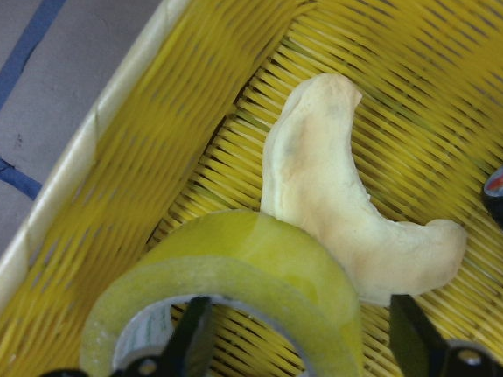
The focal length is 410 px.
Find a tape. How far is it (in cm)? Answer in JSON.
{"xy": [261, 267], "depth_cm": 14.2}
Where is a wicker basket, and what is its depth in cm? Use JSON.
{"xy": [441, 46], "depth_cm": 19.4}
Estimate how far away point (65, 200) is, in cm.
15.0
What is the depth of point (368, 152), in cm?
21.0
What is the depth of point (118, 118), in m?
0.15
